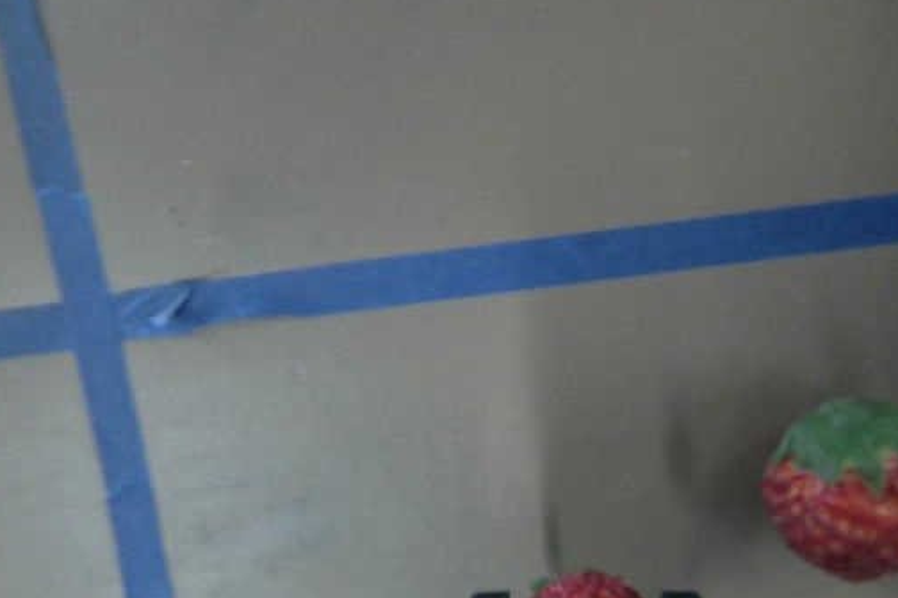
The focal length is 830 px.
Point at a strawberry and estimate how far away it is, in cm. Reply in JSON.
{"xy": [850, 483], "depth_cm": 14.6}
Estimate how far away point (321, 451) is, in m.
0.171
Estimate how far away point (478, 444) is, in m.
0.171
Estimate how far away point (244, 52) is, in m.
0.158
